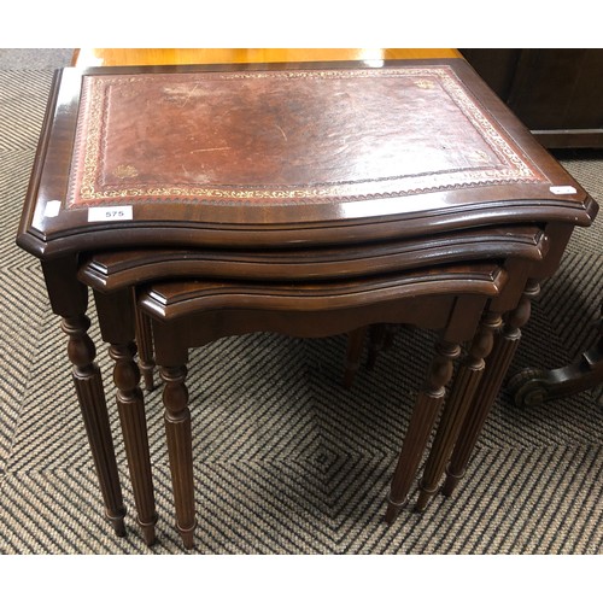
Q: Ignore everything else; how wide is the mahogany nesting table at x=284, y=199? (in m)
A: 0.583 m
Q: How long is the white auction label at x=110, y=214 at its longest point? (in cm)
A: 4.2 cm
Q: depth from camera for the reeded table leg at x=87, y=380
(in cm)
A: 107.5 cm
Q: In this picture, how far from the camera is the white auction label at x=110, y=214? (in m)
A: 0.958 m
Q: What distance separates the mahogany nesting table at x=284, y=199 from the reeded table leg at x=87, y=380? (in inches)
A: 11.7 in
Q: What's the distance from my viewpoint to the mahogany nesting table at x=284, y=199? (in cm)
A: 100.2 cm
